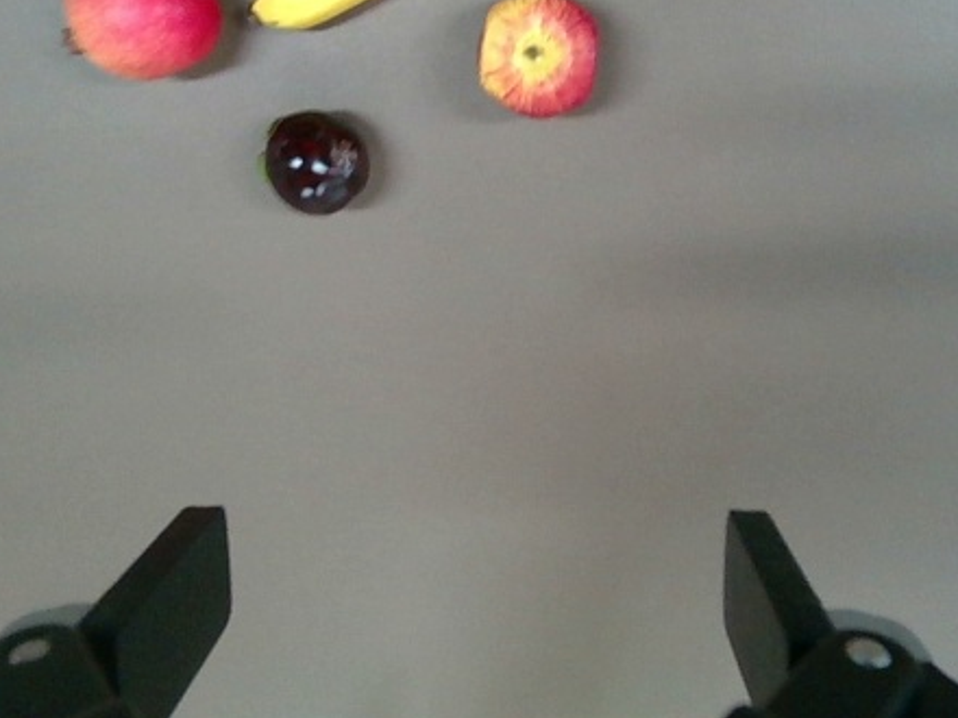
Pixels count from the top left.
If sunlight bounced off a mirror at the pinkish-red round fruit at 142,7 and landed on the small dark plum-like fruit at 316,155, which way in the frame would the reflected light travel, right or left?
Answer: Right
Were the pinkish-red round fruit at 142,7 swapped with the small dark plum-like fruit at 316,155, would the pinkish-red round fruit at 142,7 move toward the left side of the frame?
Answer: No
